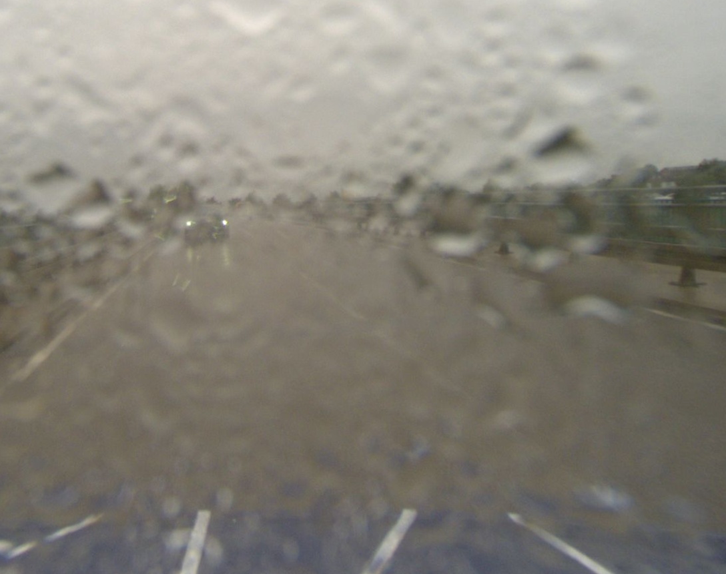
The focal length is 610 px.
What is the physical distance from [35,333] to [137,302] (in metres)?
2.71

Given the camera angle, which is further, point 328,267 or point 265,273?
point 328,267

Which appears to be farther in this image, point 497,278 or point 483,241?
point 483,241

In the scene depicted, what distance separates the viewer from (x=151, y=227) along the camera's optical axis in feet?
102

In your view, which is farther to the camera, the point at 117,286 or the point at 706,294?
the point at 117,286

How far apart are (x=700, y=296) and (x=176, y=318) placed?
283 inches

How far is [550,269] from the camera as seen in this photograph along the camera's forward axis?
13005mm

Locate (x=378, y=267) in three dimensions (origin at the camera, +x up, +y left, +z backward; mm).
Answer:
(448, -223, -14294)

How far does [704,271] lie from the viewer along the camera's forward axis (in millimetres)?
9385

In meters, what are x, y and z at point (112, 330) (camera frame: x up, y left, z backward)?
(-0.62, 3.26, -7.54)

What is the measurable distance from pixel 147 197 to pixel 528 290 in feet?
225

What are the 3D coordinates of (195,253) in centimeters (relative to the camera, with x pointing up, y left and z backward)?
(93, 508, -1794)

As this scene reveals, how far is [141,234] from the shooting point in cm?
2598

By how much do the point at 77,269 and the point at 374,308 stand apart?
7.81 metres

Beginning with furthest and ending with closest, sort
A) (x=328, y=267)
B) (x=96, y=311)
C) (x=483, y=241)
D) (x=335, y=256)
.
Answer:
1. (x=335, y=256)
2. (x=483, y=241)
3. (x=328, y=267)
4. (x=96, y=311)

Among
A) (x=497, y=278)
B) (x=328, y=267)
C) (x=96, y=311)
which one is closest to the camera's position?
(x=96, y=311)

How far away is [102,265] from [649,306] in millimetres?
11466

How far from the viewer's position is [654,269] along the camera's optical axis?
33.3 feet

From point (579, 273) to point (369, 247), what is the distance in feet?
24.9

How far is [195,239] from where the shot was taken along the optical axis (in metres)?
24.0

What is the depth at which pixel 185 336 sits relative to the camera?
23.9 feet

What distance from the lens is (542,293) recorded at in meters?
10.9

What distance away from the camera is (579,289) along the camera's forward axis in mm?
10843
